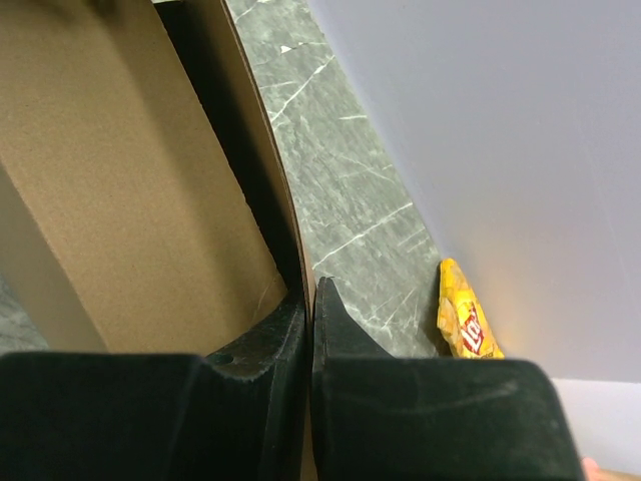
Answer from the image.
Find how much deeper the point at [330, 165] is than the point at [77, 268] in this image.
37.3 centimeters.
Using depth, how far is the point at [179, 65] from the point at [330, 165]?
35.5 centimeters.
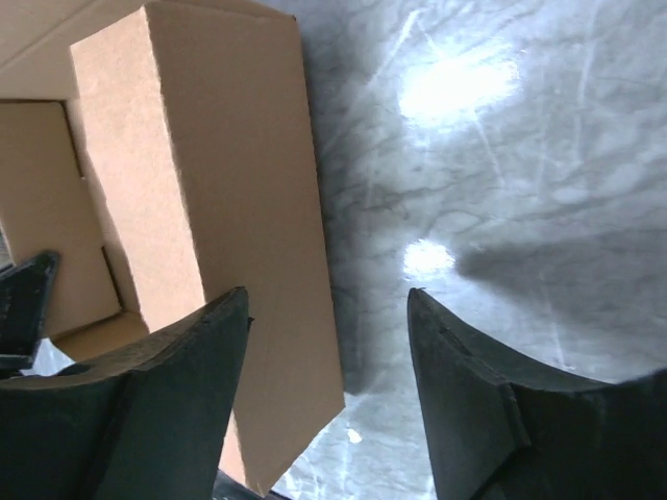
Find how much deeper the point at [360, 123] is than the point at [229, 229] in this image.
2.2 centimeters.
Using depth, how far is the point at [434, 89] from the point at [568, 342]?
10.2 centimeters.
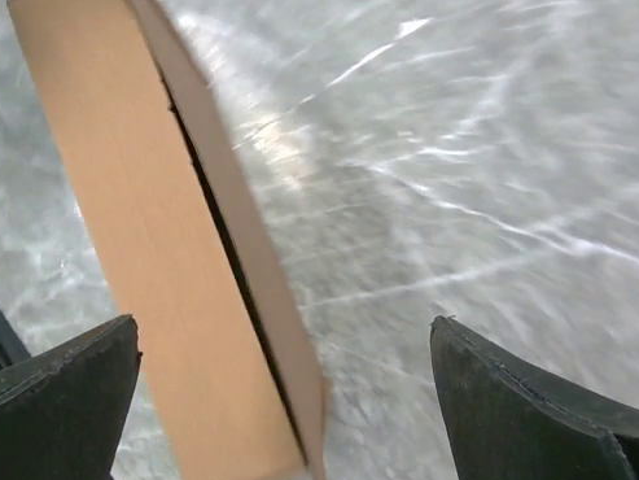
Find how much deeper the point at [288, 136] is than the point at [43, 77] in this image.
18.8 centimeters.
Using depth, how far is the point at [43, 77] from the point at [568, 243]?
39.6 centimeters.
